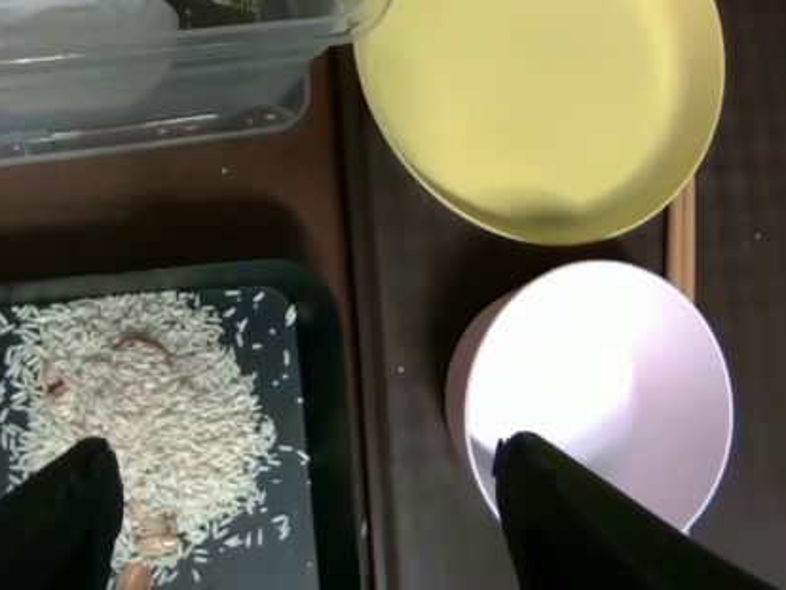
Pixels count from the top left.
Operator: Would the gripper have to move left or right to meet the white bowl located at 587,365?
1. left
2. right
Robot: 2.
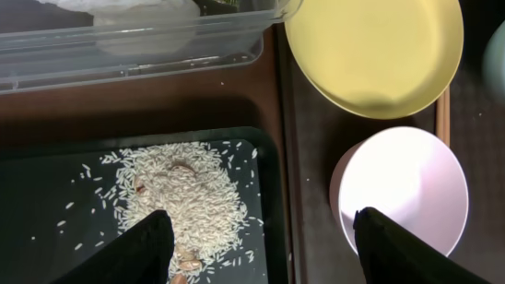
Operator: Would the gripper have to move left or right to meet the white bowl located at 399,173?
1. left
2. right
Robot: 2.
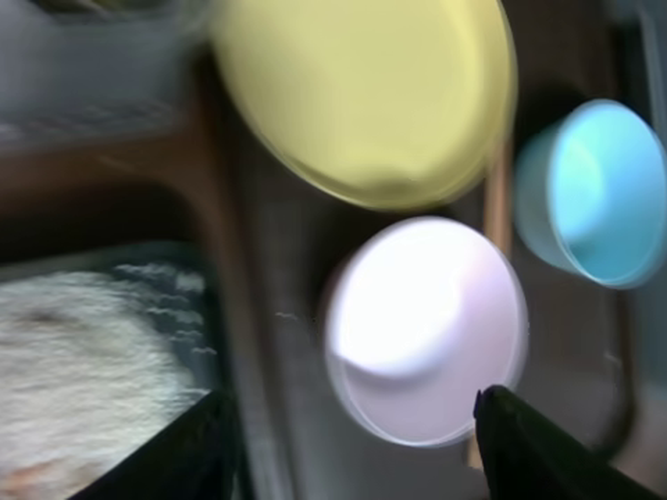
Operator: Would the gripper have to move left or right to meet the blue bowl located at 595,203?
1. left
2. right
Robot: 2.
